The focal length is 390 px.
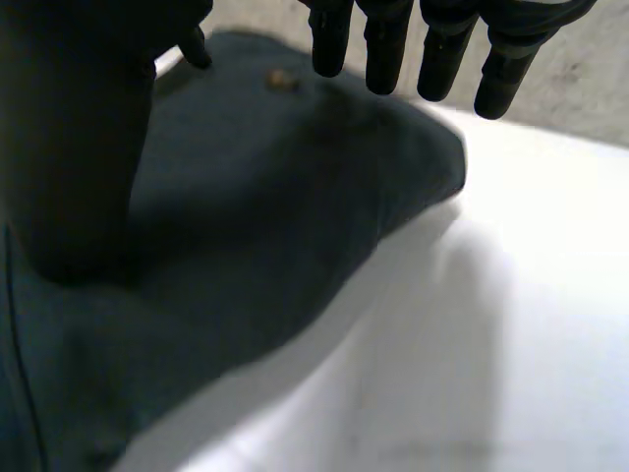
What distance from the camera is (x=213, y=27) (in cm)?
71.5

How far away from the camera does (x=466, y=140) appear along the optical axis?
46.4 cm

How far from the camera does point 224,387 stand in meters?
0.23

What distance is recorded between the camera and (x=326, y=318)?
0.904 feet
